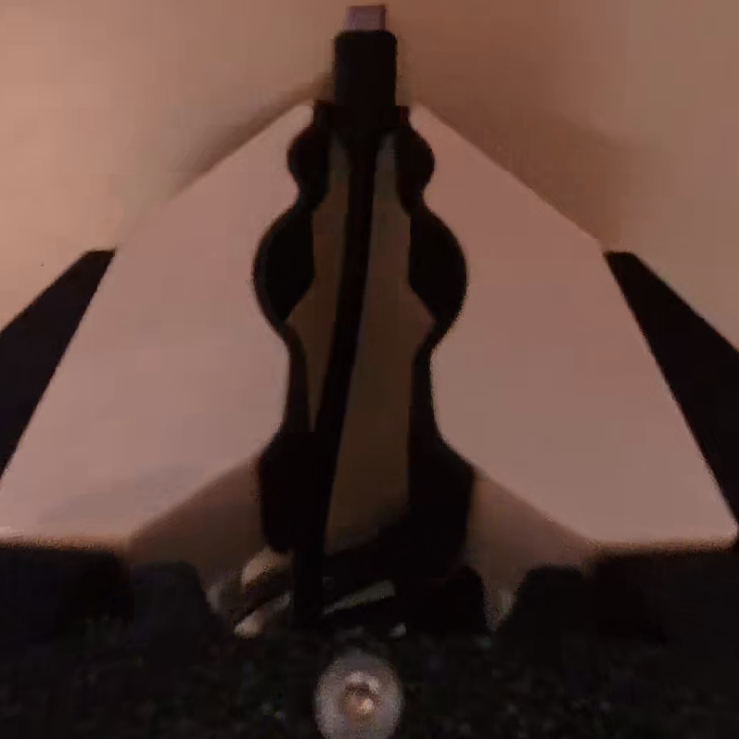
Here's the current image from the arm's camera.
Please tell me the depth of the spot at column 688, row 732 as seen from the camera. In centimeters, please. about 5.6cm
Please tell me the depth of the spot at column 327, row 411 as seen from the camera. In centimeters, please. about 16.9cm
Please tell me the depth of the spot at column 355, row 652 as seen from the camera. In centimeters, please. about 5.9cm
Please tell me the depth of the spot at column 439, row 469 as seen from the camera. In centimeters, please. about 8.0cm
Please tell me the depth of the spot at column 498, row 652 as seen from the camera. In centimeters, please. about 5.9cm
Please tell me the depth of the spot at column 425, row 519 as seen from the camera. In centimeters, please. about 19.4cm
